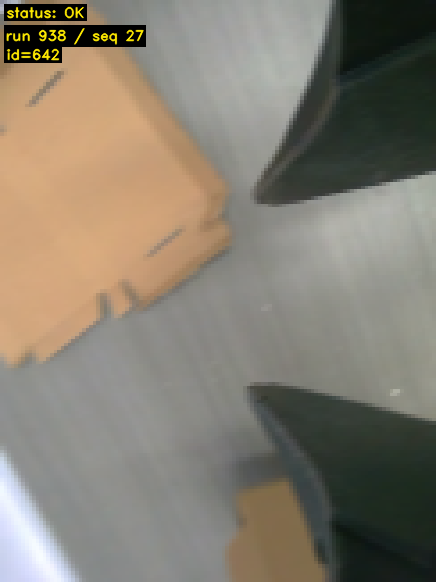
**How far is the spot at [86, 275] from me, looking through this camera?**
40.4cm.

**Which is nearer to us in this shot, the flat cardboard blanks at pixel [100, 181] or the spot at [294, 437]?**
The spot at [294, 437].

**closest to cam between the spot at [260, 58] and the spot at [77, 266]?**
The spot at [260, 58].

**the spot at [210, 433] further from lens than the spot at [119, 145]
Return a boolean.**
True

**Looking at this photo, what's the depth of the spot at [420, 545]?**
6.3cm.

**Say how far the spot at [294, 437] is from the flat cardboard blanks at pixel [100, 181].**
35.0cm.

